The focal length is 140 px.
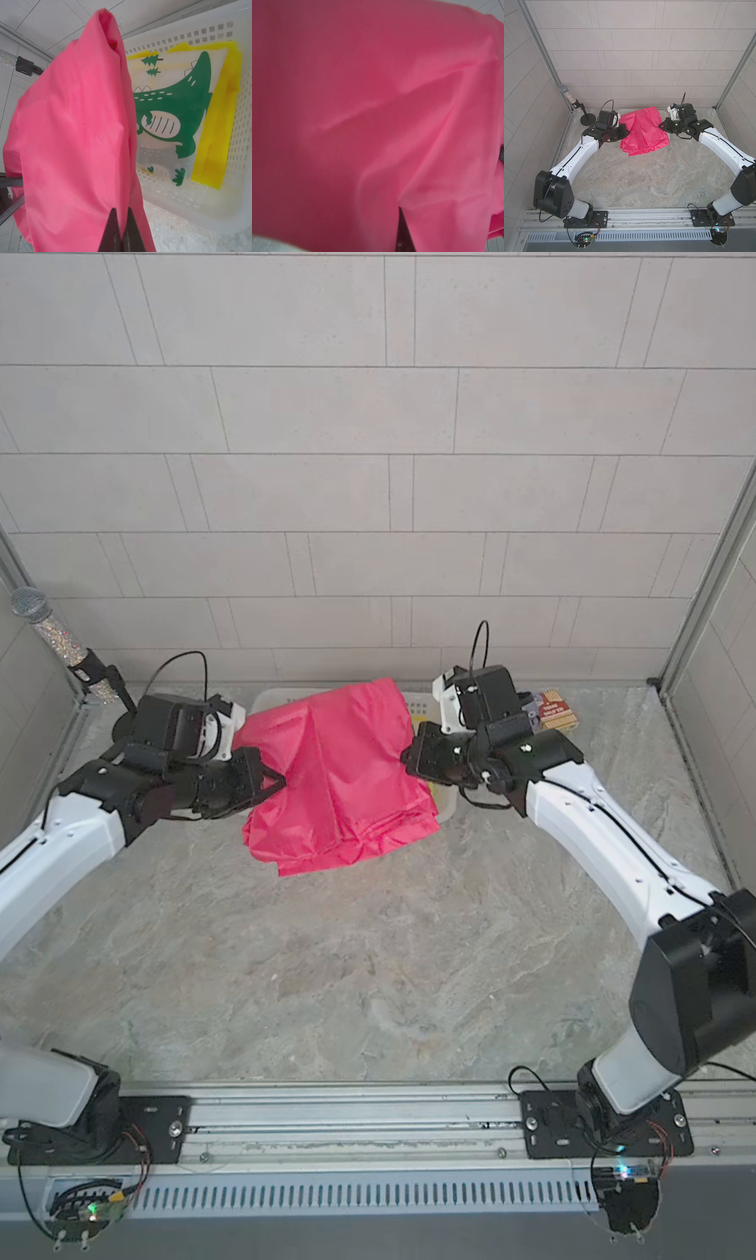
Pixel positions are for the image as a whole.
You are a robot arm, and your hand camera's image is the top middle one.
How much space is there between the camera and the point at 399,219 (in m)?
0.074

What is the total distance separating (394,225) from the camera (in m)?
0.070

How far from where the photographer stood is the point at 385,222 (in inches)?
2.92

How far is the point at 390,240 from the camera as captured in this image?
0.062m

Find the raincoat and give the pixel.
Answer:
(371, 109)
